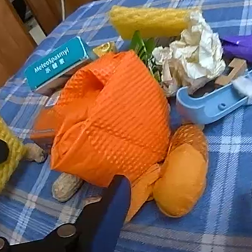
checking depth order, the surface at (167, 165) or the surface at (35, 114) nearer the camera? Answer: the surface at (167, 165)
I'd like the distance from the camera to the surface at (220, 125). (in inches) Answer: around 6.5 inches
How much depth separates the surface at (108, 225) from the surface at (99, 7)? (in inches) Answer: around 13.8 inches
the depth at the surface at (132, 106)? (in inches) Answer: around 5.6 inches
